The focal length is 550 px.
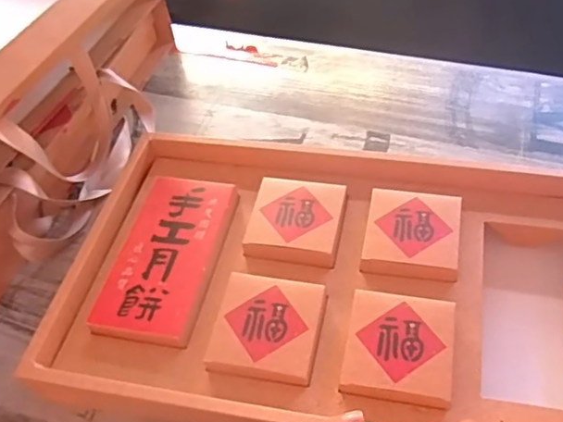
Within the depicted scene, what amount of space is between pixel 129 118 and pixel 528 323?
52.2 cm

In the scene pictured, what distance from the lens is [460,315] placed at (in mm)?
460

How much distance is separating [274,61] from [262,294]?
0.404 metres

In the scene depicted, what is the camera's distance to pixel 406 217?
50.6cm

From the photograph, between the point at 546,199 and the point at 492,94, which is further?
the point at 492,94

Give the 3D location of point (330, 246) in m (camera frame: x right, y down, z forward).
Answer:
(0.044, 0.032, 0.495)

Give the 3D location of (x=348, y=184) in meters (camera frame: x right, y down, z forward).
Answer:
(0.068, -0.026, 0.554)

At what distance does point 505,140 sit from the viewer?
62.5 centimetres

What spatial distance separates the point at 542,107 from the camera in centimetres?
65.3

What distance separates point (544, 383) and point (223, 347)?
0.876 ft

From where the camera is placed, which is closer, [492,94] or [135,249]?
[135,249]

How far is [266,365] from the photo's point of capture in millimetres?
428

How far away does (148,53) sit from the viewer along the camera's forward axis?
0.813 m

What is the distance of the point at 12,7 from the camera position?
699 millimetres

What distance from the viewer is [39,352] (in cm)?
45.7

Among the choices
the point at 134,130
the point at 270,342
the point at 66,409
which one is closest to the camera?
the point at 270,342

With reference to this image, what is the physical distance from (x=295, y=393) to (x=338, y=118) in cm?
36.3

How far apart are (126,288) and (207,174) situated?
0.164 metres

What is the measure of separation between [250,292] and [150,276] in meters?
0.094

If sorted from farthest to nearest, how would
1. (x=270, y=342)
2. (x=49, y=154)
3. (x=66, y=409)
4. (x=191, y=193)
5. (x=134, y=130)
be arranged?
1. (x=134, y=130)
2. (x=49, y=154)
3. (x=191, y=193)
4. (x=66, y=409)
5. (x=270, y=342)

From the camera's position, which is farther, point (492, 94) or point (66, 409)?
point (492, 94)

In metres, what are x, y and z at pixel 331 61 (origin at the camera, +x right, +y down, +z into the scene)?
(0.069, -0.203, 0.755)

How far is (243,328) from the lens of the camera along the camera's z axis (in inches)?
17.79
